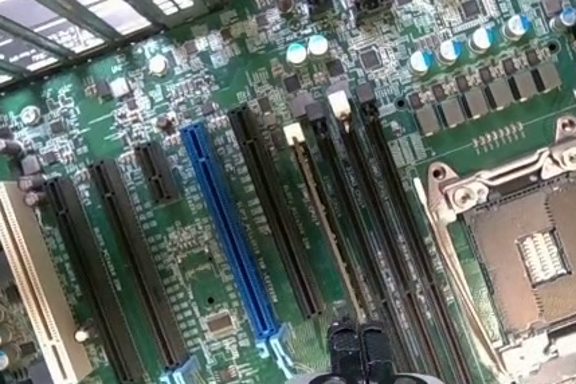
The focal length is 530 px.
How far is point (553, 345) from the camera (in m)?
0.212
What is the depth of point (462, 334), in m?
0.216
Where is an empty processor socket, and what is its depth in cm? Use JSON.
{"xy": [547, 255], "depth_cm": 21.5}
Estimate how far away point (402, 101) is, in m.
0.217
